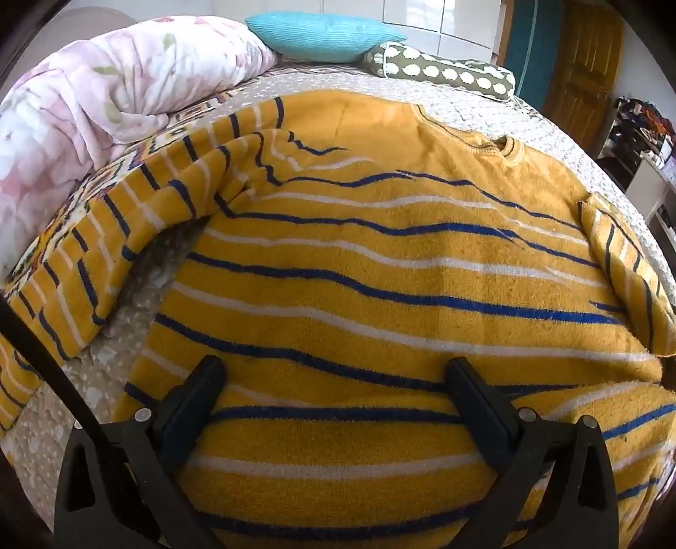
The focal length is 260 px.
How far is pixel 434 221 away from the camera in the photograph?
5.24 inches

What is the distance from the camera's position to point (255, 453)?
0.08m

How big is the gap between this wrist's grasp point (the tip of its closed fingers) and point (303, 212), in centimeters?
8.0

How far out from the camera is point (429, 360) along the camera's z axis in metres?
0.10

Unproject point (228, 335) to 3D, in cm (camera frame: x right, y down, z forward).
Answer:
(-4.7, 2.3, 10.4)

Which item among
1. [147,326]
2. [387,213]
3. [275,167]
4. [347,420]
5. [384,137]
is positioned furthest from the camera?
[384,137]

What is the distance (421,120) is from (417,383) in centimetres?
26.6

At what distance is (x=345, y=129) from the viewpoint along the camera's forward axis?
0.22m

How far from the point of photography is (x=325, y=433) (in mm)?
83

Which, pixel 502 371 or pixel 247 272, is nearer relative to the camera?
pixel 502 371

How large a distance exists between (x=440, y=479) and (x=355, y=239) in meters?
0.12

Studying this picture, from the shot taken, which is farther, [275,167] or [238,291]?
[275,167]

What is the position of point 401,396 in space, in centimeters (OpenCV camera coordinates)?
(2.5, 4.4, 9.1)

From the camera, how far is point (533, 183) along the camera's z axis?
191 millimetres

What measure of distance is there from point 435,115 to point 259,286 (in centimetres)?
36.2

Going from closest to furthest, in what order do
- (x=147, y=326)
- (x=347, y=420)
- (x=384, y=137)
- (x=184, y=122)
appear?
(x=347, y=420) < (x=147, y=326) < (x=384, y=137) < (x=184, y=122)

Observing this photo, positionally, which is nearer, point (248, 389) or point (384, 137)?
point (248, 389)

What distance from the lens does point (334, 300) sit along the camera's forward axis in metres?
0.11

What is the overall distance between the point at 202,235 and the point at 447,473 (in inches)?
6.63

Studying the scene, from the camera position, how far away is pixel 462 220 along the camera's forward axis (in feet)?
0.42

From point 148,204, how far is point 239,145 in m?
0.07

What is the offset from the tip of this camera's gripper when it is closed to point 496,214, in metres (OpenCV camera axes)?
(0.111, -0.082, 0.022)

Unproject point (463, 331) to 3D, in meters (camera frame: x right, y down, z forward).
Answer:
(0.056, 0.022, 0.105)

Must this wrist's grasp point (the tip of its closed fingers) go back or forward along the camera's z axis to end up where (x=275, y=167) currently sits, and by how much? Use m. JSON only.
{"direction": "forward", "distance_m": 0.038}

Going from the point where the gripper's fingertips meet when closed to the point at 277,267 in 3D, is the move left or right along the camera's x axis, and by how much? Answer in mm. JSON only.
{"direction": "left", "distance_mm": 28}

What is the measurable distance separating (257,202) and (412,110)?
8.47 inches

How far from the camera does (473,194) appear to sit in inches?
6.44
